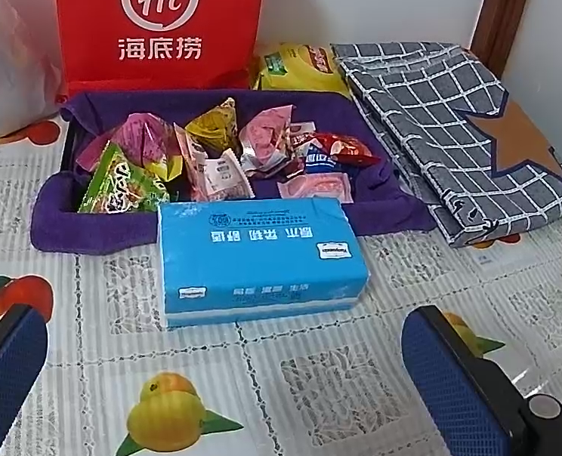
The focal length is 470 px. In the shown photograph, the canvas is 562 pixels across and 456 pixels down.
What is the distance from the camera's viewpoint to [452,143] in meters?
0.560

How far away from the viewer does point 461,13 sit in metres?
0.717

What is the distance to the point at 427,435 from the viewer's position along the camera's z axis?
0.317 metres

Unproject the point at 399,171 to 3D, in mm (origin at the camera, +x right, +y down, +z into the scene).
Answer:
(126, -58, 481)

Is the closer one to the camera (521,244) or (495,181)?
(521,244)

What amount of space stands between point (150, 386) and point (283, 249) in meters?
0.141

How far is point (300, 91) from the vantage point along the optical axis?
22.29 inches

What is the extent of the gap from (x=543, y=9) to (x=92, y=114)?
0.718 meters

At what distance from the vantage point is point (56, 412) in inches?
11.06

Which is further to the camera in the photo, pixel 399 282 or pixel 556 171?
pixel 556 171

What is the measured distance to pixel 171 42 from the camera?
0.483m

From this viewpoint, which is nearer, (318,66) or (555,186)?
(555,186)

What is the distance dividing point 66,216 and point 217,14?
0.278m

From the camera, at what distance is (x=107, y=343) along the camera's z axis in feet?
1.082

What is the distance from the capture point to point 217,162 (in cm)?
42.2

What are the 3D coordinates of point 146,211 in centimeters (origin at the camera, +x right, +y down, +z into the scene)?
(-11.4, -1.3, 38.2)

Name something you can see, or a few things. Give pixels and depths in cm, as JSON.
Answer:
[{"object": "purple tray", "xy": [82, 227], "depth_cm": 36.6}]

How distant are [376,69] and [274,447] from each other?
1.665 feet
